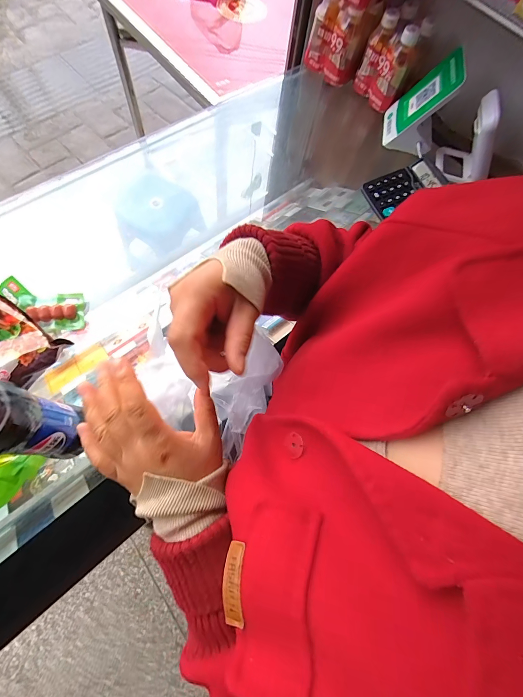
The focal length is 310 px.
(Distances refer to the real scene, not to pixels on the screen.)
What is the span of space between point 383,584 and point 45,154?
248.7cm

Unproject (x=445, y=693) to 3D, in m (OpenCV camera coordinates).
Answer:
(0.073, 0.137, 0.121)

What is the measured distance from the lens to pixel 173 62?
3.003 ft

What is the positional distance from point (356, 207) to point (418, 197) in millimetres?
673

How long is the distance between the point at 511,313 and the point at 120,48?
1.695 m

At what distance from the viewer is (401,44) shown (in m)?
0.629

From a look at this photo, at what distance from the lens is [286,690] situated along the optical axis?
0.504 feet

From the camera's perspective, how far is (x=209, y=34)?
117.3 centimetres

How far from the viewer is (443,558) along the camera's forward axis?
0.458 feet

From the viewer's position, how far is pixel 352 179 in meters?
0.961

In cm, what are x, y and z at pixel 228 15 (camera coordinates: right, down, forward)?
(-11.3, -114.9, 105.5)

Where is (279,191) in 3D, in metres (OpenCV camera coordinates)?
(0.063, -0.560, 1.087)

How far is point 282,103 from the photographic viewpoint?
2.511 feet

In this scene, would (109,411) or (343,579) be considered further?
(109,411)

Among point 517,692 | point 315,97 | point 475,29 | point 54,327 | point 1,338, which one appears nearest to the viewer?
point 517,692

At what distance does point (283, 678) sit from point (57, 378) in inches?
27.59

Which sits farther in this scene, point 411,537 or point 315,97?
point 315,97

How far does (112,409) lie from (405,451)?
0.700 feet

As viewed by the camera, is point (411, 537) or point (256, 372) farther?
point (256, 372)

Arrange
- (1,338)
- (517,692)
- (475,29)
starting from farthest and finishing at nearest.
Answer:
1. (475,29)
2. (1,338)
3. (517,692)

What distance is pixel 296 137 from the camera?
34.00 inches

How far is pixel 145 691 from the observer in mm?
1005

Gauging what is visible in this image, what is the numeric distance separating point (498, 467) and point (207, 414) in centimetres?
20.3
